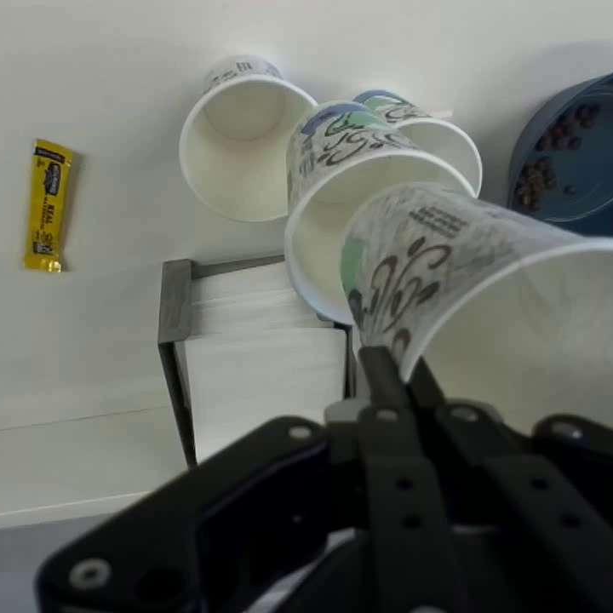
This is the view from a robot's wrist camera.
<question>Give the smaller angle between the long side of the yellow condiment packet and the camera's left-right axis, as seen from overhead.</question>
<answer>73 degrees.</answer>
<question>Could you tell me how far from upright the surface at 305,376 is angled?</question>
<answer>85 degrees.</answer>
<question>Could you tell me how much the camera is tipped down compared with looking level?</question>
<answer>53 degrees.</answer>
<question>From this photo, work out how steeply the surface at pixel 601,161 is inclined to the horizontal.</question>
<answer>0 degrees.</answer>
